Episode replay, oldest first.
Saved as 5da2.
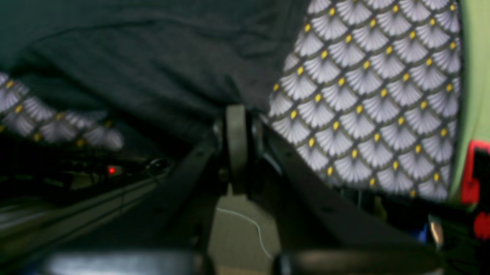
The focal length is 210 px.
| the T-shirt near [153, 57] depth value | 16.9 cm |
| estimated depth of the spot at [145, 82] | 16.7 cm |
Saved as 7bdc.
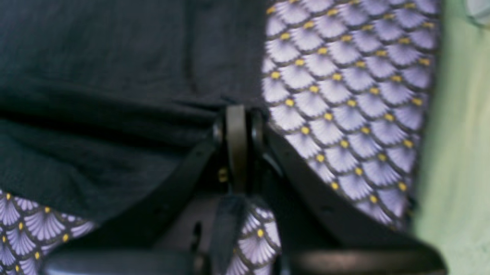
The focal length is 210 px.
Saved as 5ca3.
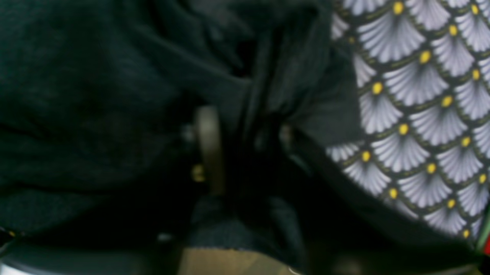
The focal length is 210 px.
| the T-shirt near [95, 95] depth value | 10.2 cm |
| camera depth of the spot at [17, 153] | 10.6 cm |
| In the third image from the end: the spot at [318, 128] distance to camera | 18.6 cm |
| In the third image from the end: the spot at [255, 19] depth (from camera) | 18.5 cm |
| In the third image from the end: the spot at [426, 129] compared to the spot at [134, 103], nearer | the spot at [134, 103] |
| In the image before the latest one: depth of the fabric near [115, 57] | 18.6 cm |
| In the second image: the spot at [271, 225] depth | 18.7 cm |
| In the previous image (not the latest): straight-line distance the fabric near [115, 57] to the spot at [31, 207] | 14.1 cm |
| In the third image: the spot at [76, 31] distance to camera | 9.6 cm |
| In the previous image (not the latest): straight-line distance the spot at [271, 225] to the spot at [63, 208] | 16.7 cm |
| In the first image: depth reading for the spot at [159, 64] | 16.9 cm |
